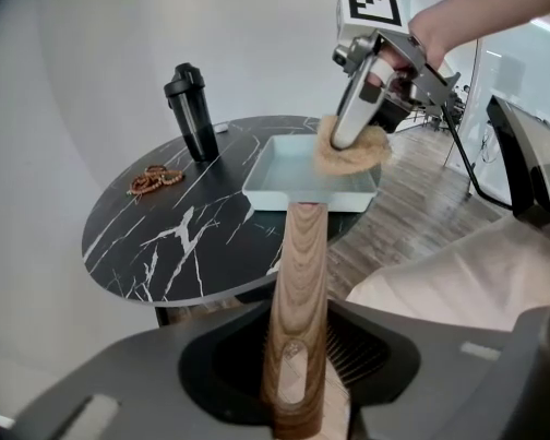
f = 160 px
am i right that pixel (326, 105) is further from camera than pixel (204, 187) Yes
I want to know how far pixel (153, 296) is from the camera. 151 millimetres
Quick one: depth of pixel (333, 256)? 915 millimetres
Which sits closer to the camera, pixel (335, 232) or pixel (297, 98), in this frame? Pixel (335, 232)
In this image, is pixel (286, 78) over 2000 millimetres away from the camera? No
